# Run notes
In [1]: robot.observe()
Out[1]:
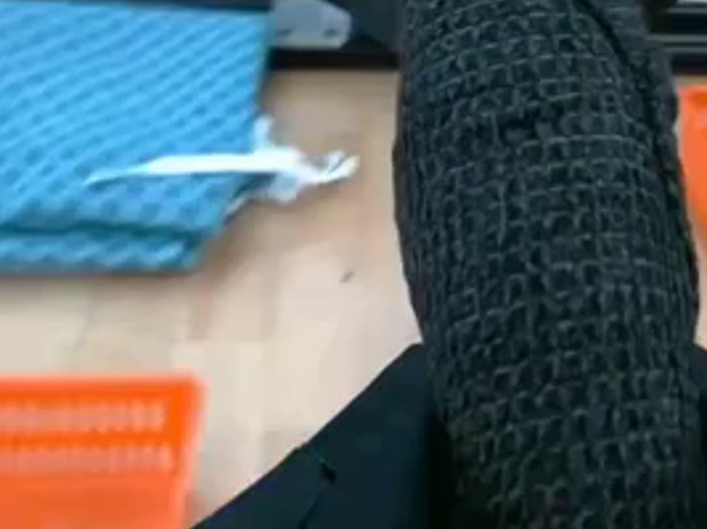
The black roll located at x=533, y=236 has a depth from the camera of 8.0 centimetres.
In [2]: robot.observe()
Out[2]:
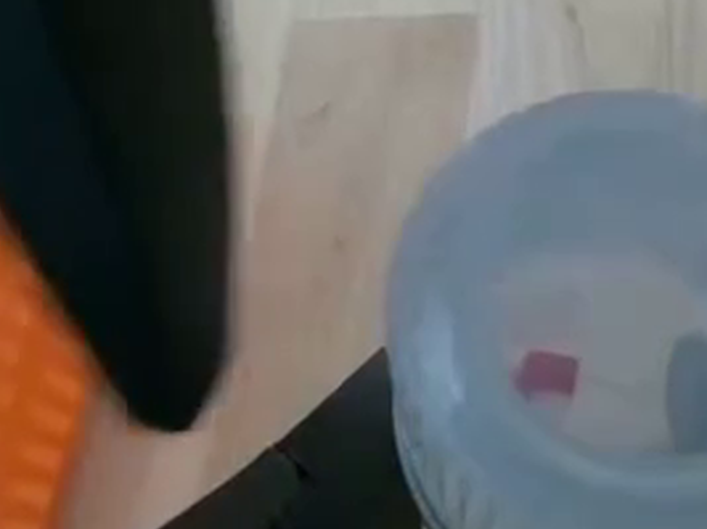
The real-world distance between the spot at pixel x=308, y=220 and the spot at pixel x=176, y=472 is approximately 6.0 centimetres.
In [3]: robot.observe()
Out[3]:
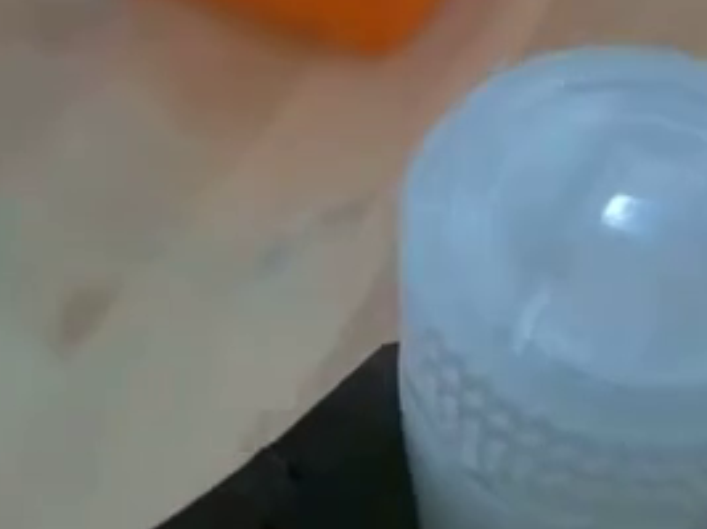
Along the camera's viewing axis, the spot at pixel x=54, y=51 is 24.1 centimetres out.
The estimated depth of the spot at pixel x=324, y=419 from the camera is 8.3 centimetres.
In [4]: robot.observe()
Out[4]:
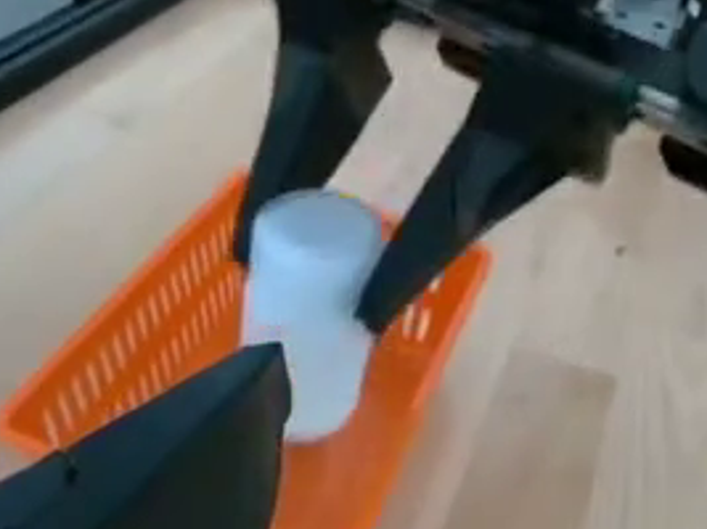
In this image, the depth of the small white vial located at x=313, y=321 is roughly 21.2 centimetres.
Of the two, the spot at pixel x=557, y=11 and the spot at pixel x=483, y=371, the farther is the spot at pixel x=483, y=371.
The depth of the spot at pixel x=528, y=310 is 40.2 centimetres.
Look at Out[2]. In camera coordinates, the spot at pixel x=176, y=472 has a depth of 18.5 centimetres.
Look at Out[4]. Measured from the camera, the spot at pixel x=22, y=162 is 45.5 centimetres away.
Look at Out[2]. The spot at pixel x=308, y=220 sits 20.0 centimetres from the camera.
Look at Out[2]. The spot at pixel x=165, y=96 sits 5.3 centimetres from the camera.
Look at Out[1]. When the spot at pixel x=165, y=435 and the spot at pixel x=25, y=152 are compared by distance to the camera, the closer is the spot at pixel x=165, y=435.
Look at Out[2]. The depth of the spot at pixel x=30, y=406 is 16.4 centimetres.
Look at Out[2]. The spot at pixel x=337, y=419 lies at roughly 8.3 centimetres from the camera.
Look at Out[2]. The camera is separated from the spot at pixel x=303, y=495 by 6.8 centimetres.
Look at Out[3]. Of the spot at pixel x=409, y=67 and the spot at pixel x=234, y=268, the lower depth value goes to the spot at pixel x=234, y=268.
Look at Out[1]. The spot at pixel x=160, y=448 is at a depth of 38.0 centimetres.
